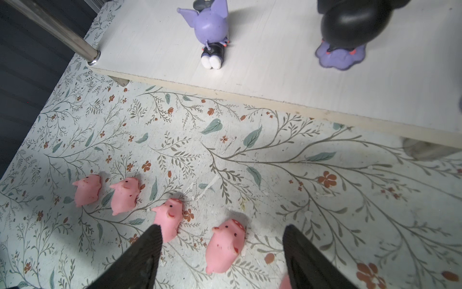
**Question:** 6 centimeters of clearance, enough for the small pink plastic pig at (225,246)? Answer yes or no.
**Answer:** Yes

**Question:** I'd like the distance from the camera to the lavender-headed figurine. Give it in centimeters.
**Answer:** Roughly 15.5 centimeters from the viewpoint.

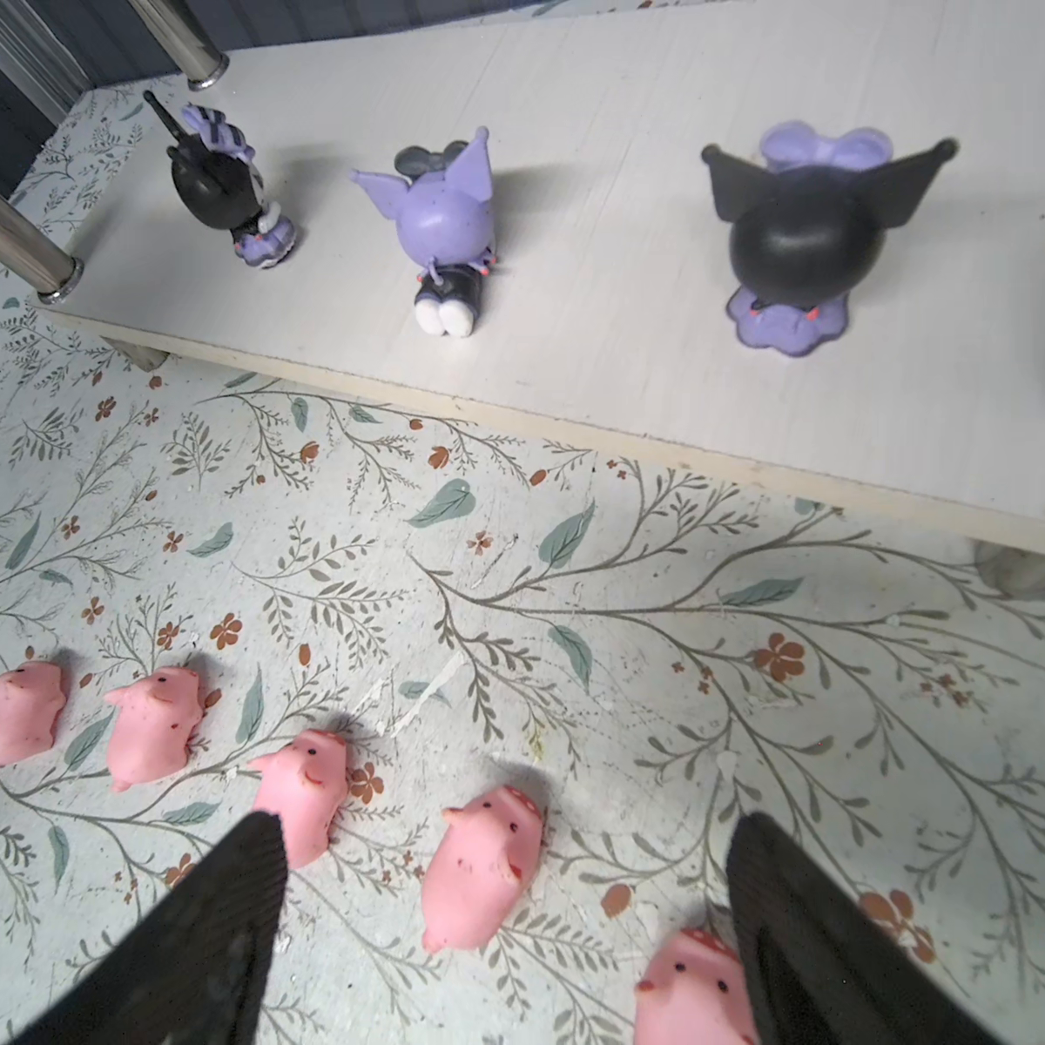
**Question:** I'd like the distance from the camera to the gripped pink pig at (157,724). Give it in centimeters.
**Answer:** Roughly 24.8 centimeters from the viewpoint.

